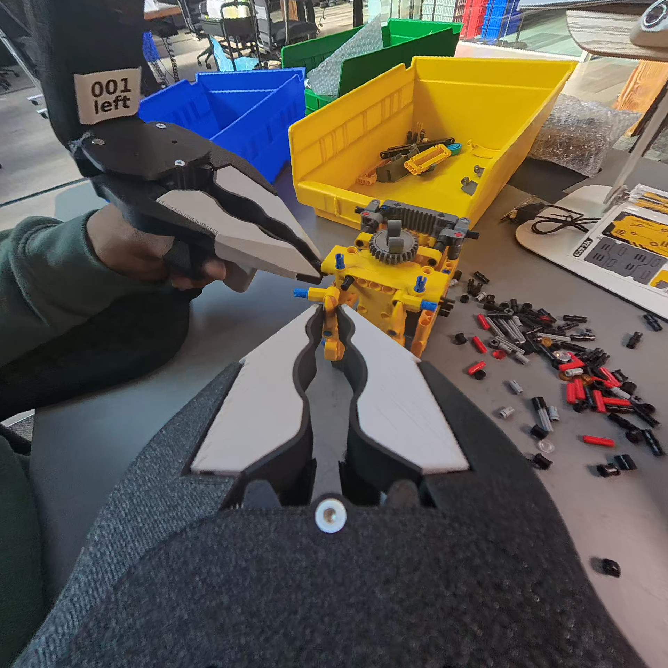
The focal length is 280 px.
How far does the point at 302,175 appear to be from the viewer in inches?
13.23

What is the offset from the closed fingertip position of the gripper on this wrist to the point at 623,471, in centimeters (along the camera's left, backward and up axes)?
(-18.1, -2.3, -10.1)

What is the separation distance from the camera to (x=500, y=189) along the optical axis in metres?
0.36

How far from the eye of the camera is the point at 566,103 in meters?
0.39

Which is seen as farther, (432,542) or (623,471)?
(623,471)

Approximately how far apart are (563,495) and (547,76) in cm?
46.7

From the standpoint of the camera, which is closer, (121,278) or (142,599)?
(142,599)

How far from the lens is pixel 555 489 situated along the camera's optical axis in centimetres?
17.4

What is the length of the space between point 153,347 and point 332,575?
0.873 ft

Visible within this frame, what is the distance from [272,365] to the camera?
0.306ft

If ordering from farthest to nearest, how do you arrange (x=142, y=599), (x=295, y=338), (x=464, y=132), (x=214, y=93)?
1. (x=214, y=93)
2. (x=464, y=132)
3. (x=295, y=338)
4. (x=142, y=599)

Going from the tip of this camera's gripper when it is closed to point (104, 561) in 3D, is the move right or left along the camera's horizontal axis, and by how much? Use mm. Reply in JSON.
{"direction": "left", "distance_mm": 40}

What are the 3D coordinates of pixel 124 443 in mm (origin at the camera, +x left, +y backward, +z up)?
(163, -219, -86)

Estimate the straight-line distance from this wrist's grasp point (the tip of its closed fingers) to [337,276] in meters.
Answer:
0.02

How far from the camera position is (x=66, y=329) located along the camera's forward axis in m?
0.24

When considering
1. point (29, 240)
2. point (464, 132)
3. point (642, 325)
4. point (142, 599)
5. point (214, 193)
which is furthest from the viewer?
point (464, 132)

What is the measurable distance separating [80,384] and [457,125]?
580 millimetres

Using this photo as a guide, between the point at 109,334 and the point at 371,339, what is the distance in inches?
10.68

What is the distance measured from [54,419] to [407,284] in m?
0.31

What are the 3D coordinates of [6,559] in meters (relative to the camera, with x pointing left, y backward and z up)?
(0.188, -0.161, -0.129)

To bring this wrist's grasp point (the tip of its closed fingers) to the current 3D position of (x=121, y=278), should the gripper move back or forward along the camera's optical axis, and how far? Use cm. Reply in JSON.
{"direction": "forward", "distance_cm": 6.5}

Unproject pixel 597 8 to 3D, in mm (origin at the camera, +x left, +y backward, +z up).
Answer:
(-193, -205, 238)

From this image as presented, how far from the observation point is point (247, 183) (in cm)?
18.9

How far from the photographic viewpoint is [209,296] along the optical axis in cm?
30.8

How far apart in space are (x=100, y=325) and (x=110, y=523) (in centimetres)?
28.4

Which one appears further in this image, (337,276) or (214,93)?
(214,93)

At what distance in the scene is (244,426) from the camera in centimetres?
7.3
